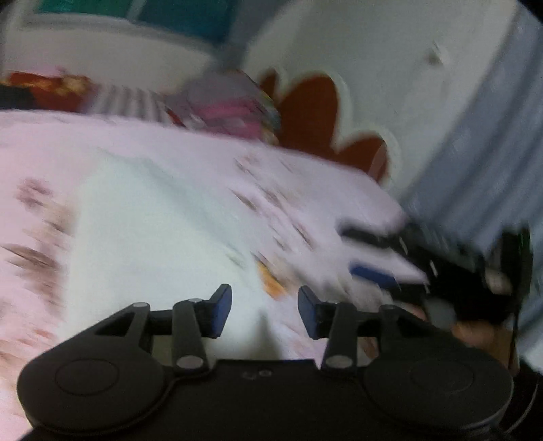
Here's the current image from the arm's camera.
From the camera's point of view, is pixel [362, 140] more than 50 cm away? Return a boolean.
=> true
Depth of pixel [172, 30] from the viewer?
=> 125 cm
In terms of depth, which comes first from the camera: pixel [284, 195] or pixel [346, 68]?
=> pixel [284, 195]
